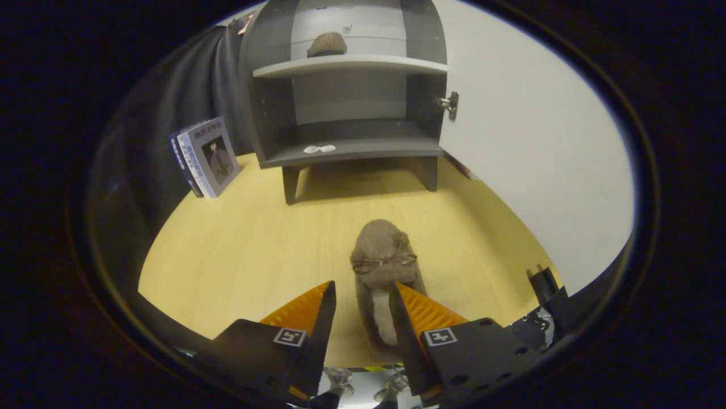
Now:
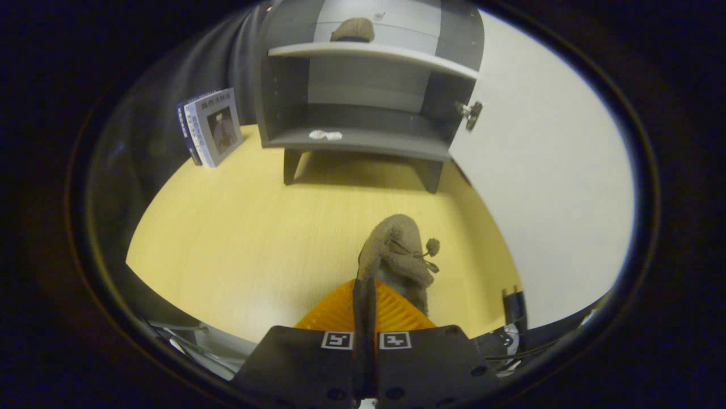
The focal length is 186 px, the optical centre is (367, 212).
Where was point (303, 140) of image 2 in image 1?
[298, 155]
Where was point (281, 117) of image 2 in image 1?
[274, 138]
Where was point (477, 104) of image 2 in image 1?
[454, 94]
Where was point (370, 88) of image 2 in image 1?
[352, 102]
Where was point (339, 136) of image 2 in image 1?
[332, 148]
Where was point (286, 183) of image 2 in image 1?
[288, 203]
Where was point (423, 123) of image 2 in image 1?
[411, 126]
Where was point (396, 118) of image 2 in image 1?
[383, 126]
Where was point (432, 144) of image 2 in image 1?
[422, 141]
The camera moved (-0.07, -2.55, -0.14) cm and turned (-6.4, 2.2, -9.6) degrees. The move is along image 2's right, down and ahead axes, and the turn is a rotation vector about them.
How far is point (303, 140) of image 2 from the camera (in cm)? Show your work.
In image 1: (298, 155)
Lens distortion: too large to triangulate
Depth ≈ 27.9 cm
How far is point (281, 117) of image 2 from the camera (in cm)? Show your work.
In image 1: (274, 138)
Lens distortion: too large to triangulate
Depth ≈ 28.5 cm
